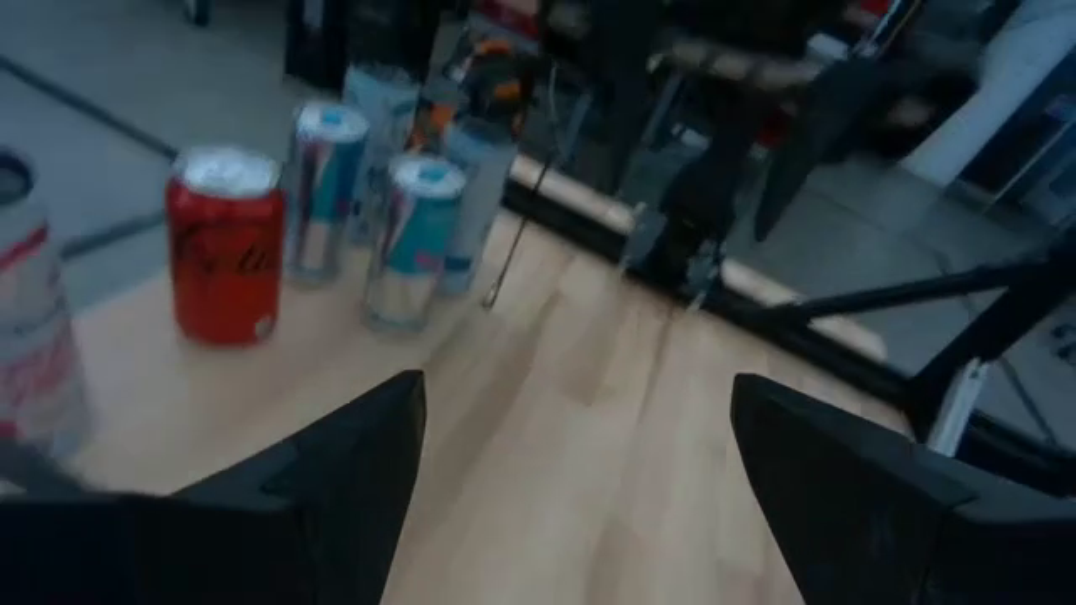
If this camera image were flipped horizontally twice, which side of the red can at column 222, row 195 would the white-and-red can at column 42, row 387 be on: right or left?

Left

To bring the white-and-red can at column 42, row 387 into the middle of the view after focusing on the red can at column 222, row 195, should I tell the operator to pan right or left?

Left

